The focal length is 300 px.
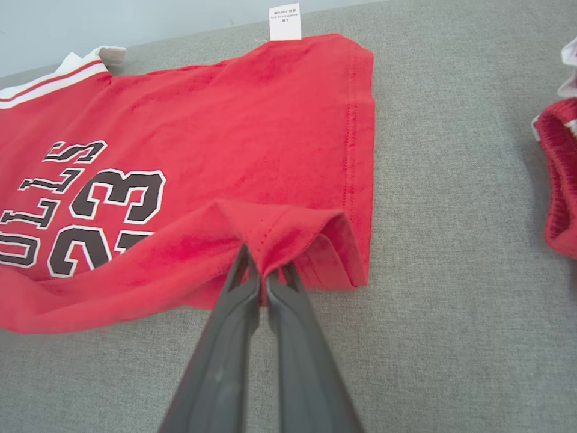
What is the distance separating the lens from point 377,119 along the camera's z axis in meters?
0.213

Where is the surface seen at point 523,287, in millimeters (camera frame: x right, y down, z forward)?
(120, 36, 154)

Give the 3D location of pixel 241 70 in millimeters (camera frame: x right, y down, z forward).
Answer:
(-39, -123, 247)

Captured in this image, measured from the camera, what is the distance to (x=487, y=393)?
0.141 metres

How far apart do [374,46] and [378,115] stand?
8.8 centimetres

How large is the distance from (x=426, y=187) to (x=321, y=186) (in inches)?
2.48

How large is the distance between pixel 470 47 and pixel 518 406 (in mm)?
249

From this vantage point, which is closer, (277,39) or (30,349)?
(30,349)

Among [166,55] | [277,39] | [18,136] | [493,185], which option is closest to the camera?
[493,185]

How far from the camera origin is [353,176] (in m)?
0.187

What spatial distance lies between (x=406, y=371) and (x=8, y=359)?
25.2 centimetres

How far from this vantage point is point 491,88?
0.698 feet

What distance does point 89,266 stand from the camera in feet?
0.635

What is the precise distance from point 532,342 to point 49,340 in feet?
0.914

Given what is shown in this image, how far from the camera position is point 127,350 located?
17.3 cm

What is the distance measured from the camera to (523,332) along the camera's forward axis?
0.147 metres

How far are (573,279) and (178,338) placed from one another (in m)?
0.214

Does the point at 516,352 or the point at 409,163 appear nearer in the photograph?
the point at 516,352

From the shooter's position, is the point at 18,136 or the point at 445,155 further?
the point at 18,136

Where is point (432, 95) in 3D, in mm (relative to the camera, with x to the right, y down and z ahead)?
(104, -88, 217)

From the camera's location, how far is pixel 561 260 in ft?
0.513

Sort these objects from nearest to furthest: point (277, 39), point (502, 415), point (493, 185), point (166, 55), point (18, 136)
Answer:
point (502, 415) < point (493, 185) < point (277, 39) < point (18, 136) < point (166, 55)

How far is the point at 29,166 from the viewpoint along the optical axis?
0.814ft
